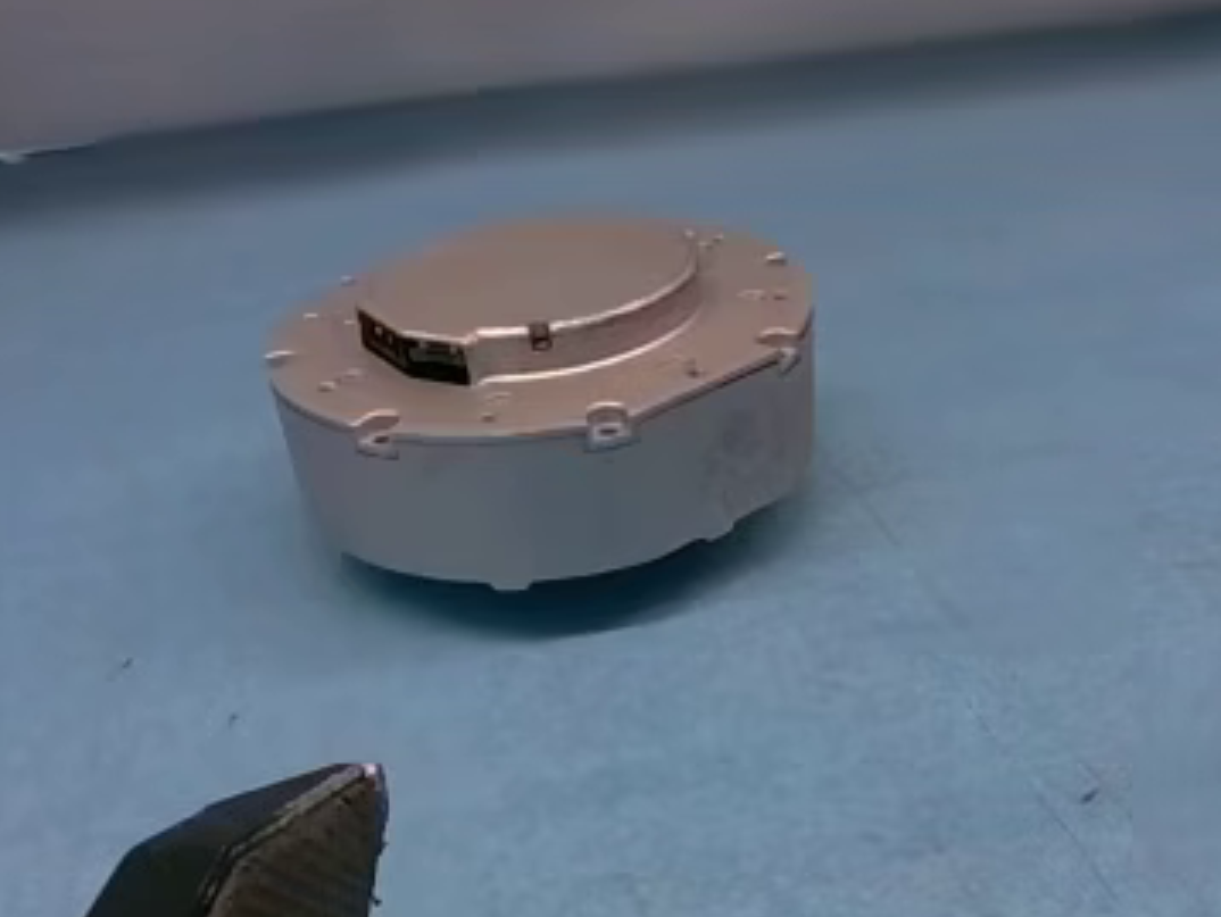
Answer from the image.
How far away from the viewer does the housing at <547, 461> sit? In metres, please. The housing at <547, 461> sits about 0.226 m away.
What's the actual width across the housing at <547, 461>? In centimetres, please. 9.6 cm wide.
